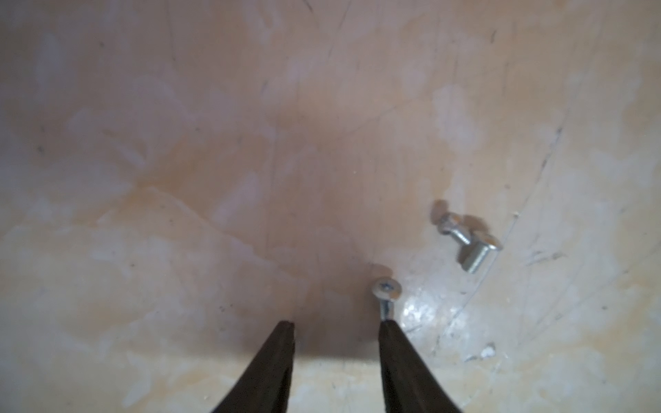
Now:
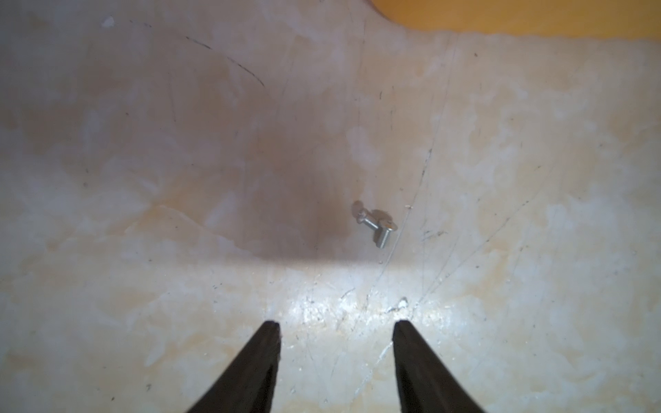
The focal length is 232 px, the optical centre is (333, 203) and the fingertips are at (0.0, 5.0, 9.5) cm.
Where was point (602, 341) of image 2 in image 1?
out of view
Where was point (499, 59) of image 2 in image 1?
out of view
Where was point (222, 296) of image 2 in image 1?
[231, 321]
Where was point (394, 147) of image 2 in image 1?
[504, 121]
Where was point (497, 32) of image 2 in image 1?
out of view
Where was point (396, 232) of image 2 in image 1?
[495, 250]
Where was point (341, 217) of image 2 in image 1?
[413, 222]
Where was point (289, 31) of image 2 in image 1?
out of view
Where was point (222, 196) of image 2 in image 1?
[239, 179]
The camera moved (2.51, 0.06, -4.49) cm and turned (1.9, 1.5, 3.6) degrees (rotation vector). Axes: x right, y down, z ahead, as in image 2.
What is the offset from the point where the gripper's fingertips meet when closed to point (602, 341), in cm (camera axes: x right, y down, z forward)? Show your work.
Match in image 1: out of view, so can't triangulate
Estimated depth ≈ 15.3 cm
Right of the camera ≈ 17.7 cm
Down from the camera ≈ 8.5 cm
Offset = (right, down, depth) - fingertips = (17.7, 8.5, 15.3) - (0.0, 5.0, 9.5) = (17.7, 3.5, 5.8) cm
Would the fingertips close on that exact spot? no
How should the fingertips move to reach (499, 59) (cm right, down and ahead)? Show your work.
Match in image 1: out of view, so can't triangulate
Estimated depth ≈ 13.1 cm
Right of the camera ≈ 9.3 cm
Down from the camera ≈ -7.6 cm
Offset = (right, down, depth) - fingertips = (9.3, -7.6, 13.1) - (0.0, 5.0, 9.5) = (9.3, -12.6, 3.6) cm
Would the fingertips close on that exact spot? no
